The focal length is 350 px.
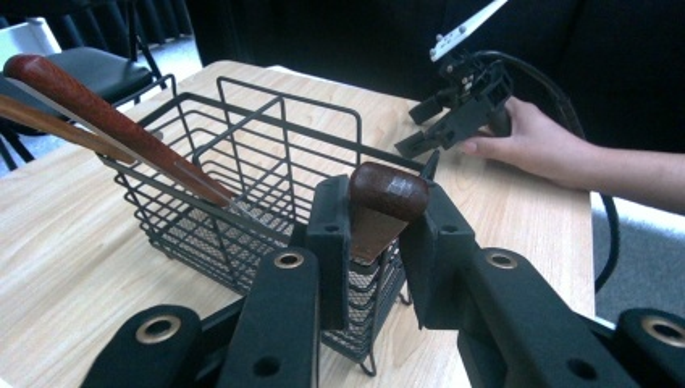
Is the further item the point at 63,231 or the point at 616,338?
the point at 63,231

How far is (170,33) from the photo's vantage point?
2.327m

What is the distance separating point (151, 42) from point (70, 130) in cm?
252.1

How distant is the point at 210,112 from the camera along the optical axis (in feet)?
1.648

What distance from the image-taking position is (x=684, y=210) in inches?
12.79

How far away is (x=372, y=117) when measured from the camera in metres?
0.491

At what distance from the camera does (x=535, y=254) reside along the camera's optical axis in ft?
1.029

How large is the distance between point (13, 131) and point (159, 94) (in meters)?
0.576

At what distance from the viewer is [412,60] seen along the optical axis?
1.235 metres

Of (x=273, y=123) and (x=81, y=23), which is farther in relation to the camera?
(x=81, y=23)

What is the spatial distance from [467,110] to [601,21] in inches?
34.57

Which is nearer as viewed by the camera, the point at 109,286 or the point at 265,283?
the point at 265,283

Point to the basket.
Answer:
[244, 162]

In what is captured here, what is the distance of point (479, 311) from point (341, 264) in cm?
3.0

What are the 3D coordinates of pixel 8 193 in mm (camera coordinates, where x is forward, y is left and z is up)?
(378, 362, 1)

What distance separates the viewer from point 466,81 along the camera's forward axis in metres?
0.376

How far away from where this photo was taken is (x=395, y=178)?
0.281ft

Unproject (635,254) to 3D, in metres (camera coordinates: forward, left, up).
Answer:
(1.085, -0.915, -0.188)
